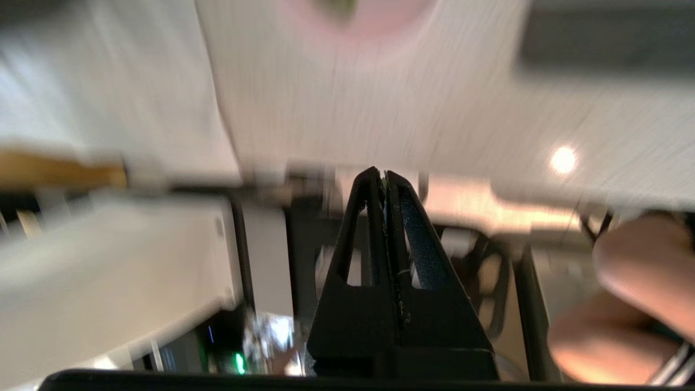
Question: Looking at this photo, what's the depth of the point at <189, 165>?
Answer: 0.385 m.

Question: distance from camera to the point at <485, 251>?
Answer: 0.344 m.

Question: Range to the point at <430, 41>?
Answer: 0.267 m.

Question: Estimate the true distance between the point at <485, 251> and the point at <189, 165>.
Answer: 0.327 m.

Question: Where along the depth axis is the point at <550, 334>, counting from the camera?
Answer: 0.884 m.

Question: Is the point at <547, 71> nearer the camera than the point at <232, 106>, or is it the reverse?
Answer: The point at <547, 71>.

